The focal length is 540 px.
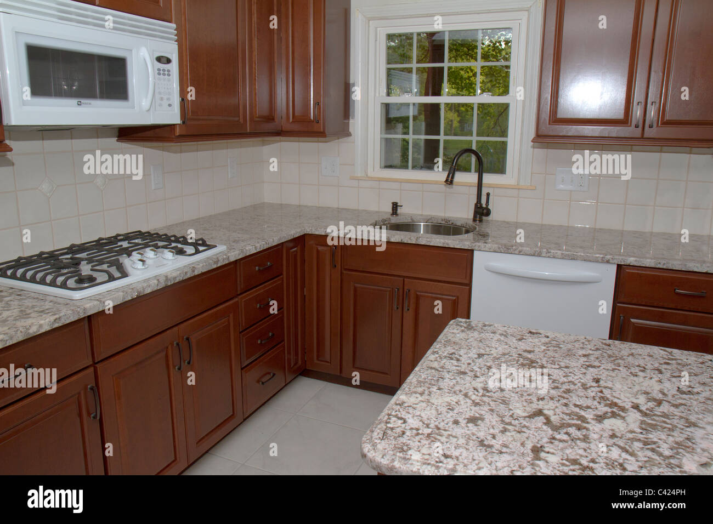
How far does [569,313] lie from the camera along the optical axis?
2.42 metres

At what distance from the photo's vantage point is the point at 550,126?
2.49 metres

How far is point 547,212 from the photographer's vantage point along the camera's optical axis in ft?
9.54

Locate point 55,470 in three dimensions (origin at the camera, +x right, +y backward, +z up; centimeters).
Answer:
(-86, -154, -60)

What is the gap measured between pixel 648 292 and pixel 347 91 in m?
1.95

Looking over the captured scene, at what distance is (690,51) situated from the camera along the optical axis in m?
2.23

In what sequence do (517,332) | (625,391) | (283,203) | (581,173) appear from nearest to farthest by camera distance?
(625,391) → (517,332) → (581,173) → (283,203)

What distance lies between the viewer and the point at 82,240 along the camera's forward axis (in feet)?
7.36

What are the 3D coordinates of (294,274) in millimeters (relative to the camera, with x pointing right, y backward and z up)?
(-324, -2797, -67)

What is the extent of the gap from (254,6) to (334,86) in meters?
0.61

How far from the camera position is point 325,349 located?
296cm

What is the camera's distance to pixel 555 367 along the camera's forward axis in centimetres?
116

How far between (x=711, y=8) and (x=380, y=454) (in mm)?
2351

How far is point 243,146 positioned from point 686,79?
233 cm

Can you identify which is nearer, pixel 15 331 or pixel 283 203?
pixel 15 331

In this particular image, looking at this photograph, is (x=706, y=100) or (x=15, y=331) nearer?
(x=15, y=331)

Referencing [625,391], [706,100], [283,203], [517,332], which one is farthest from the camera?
[283,203]

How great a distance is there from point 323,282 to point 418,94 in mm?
1254

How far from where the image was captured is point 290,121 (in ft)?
9.83

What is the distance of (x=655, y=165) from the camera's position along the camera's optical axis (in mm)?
2674

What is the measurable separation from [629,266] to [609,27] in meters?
1.03

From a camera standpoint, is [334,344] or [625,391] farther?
[334,344]

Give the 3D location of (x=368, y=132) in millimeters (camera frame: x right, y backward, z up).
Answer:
(72, -3260, 785)
